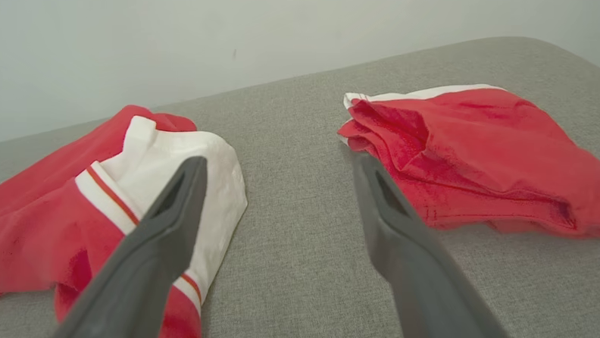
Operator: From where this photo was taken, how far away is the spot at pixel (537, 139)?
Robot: Approx. 25.3 centimeters
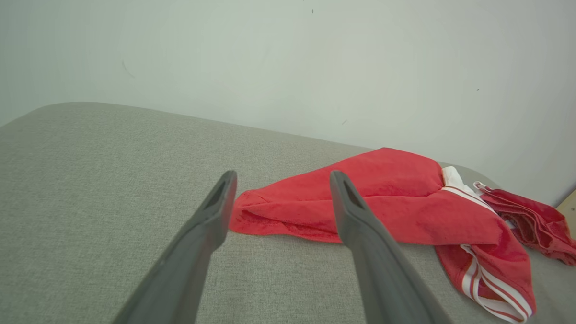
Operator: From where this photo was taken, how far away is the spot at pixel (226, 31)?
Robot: Approx. 51.4 centimeters
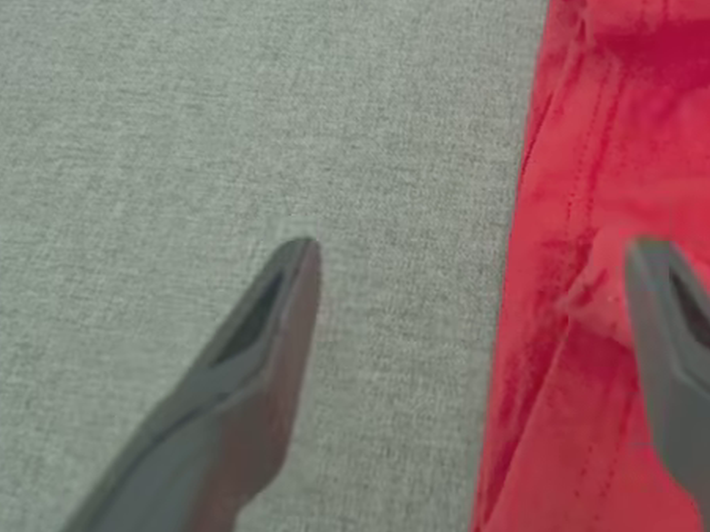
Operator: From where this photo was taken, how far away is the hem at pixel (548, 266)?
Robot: Approx. 16.4 centimeters
